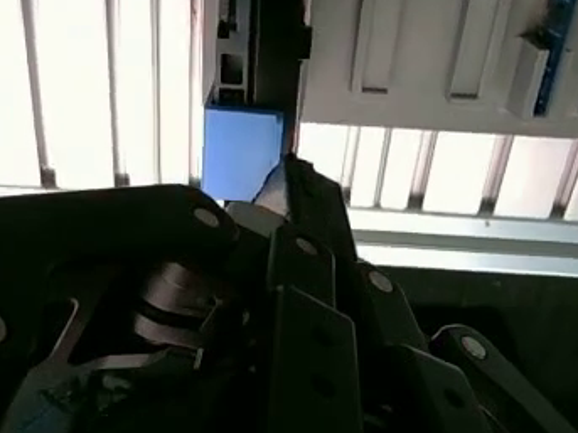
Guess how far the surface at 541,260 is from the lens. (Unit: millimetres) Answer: It's about 384 millimetres away.
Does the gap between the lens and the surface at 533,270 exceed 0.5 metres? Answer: No
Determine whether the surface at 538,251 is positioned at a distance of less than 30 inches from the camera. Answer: Yes
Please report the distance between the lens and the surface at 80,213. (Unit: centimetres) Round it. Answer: Depth: 10 centimetres.
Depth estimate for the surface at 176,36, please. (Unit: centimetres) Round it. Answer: Around 32 centimetres.
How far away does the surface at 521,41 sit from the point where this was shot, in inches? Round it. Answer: I'd say 12 inches.
